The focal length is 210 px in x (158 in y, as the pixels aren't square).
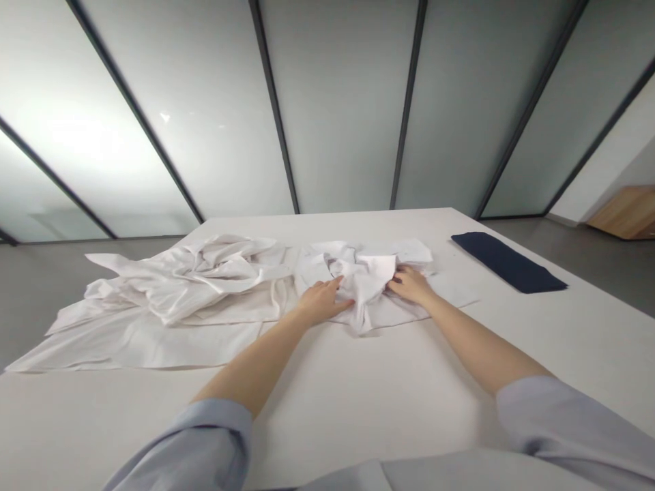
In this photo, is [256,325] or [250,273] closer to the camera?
[256,325]

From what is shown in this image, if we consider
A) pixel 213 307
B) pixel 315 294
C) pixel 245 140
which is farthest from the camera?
pixel 245 140

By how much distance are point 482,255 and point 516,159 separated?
6.811ft

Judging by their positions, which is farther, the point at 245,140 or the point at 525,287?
the point at 245,140

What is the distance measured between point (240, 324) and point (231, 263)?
0.185 m

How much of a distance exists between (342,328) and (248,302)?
23.0cm

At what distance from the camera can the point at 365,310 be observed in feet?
1.373

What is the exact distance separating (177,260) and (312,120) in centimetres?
170.7

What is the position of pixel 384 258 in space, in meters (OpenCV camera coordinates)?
(0.146, 0.045, 0.536)

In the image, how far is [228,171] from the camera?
1904 millimetres

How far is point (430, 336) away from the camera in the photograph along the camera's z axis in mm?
389

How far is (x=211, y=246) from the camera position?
0.632 metres

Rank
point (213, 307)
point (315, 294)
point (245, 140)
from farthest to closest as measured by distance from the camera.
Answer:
point (245, 140), point (213, 307), point (315, 294)

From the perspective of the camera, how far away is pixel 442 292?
495 mm

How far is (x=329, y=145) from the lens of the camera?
1.770 metres

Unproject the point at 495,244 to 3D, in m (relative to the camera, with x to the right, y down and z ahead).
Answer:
(0.533, -0.005, 0.645)

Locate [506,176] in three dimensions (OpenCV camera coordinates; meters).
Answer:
(1.775, -0.903, 2.012)

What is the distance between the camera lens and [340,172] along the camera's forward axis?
6.416ft

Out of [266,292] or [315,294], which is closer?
[315,294]

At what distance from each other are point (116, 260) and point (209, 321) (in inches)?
13.39

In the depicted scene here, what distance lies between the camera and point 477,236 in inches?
27.43

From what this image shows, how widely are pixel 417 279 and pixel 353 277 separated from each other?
15.8 cm

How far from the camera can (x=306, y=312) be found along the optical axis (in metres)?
0.397
